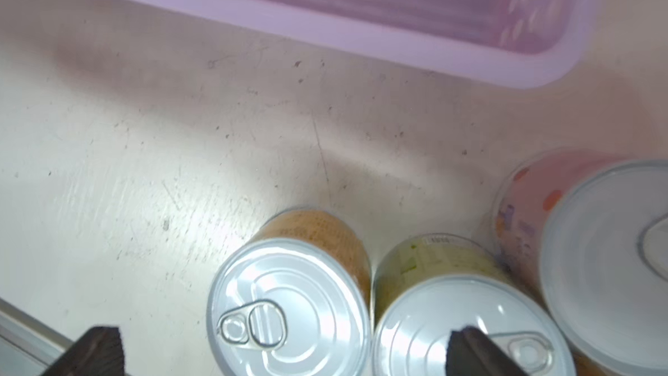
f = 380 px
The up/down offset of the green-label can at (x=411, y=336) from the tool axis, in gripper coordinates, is 54mm down.
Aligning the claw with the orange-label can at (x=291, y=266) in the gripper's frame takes 2mm left and 37mm down.
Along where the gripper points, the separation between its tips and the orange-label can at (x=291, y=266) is 64mm.
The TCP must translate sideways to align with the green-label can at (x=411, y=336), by 49mm right.
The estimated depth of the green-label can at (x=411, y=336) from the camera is 160mm.
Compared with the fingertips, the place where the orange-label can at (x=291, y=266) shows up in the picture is higher.
